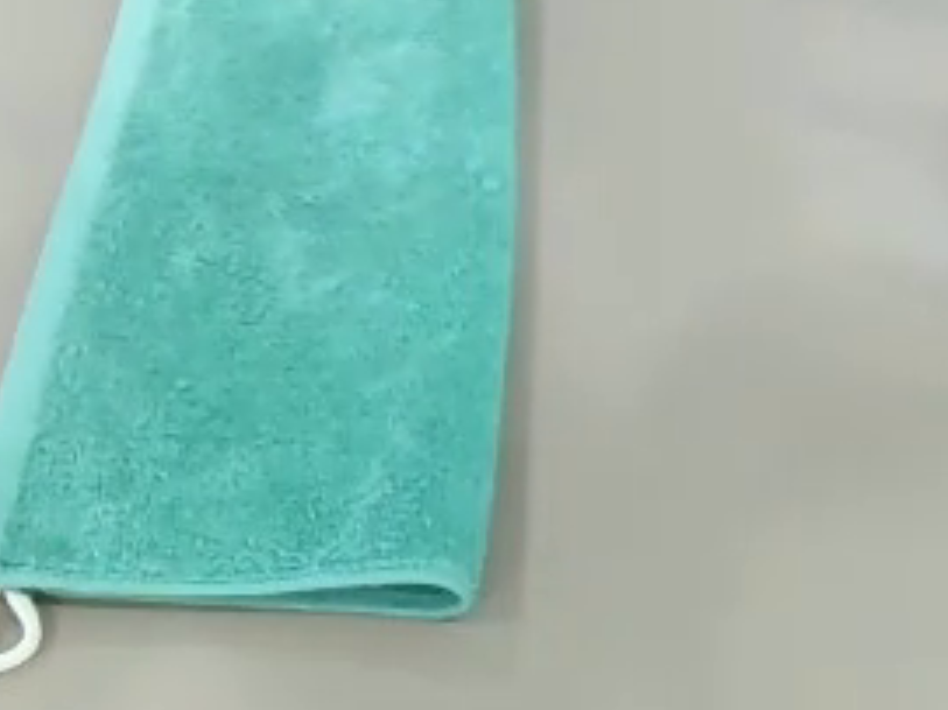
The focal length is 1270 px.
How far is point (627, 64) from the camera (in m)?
0.50
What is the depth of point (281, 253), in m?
0.46
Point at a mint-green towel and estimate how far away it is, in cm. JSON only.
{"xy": [250, 403], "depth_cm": 42.2}
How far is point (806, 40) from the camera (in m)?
0.51
